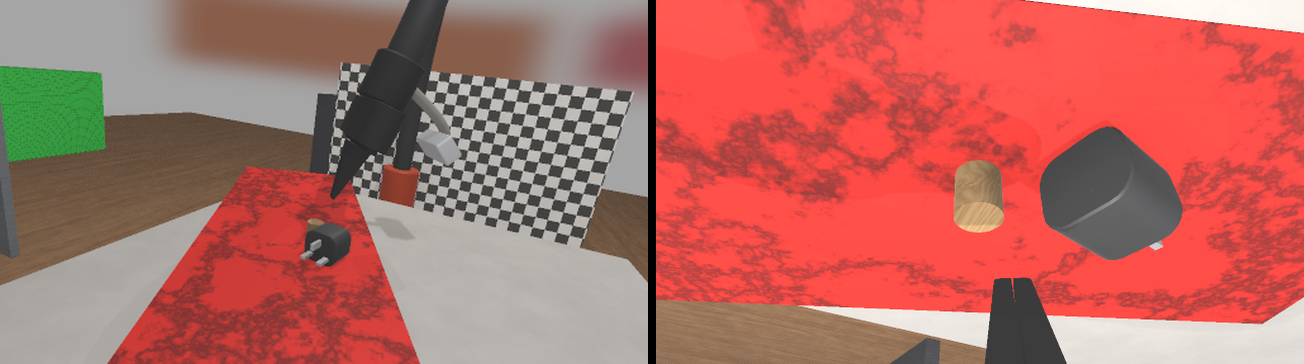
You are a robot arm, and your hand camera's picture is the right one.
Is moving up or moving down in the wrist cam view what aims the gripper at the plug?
Up
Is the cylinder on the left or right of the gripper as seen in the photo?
Left
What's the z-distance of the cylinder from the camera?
0.172 meters
